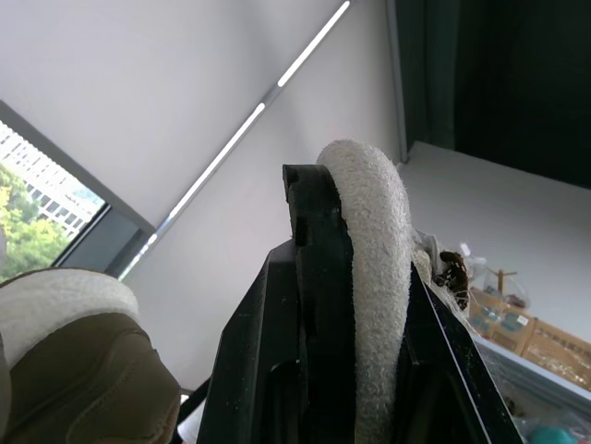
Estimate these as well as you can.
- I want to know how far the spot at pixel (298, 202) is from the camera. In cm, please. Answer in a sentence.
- Measured from the camera, the spot at pixel (298, 202) is 7.3 cm away.
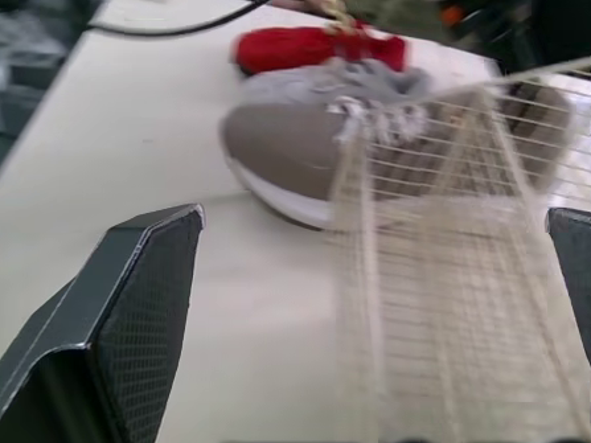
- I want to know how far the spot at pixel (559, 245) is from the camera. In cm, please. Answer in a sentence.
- Measured from the camera, the spot at pixel (559, 245) is 9.1 cm away.
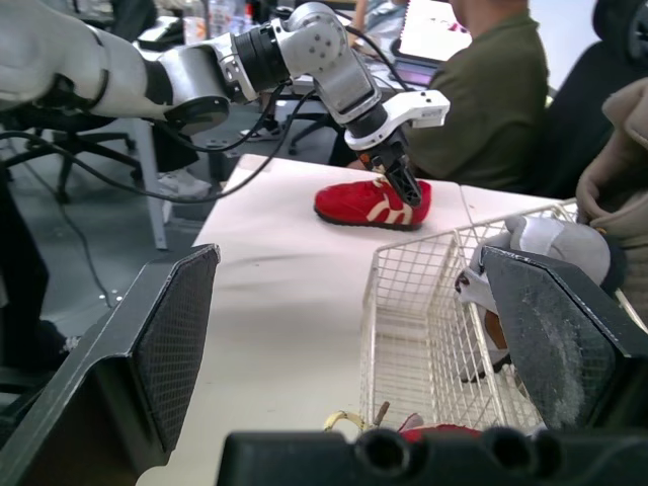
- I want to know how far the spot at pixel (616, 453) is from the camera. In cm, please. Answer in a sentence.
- Measured from the camera, the spot at pixel (616, 453) is 4.5 cm away.
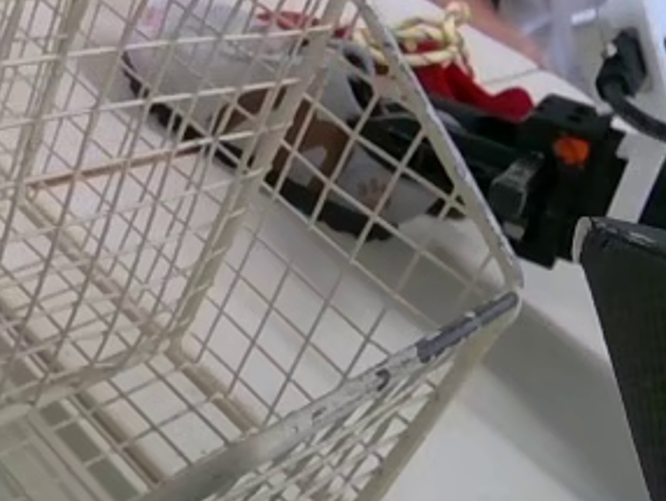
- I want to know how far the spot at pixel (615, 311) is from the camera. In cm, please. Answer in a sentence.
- Measured from the camera, the spot at pixel (615, 311) is 9.9 cm away.
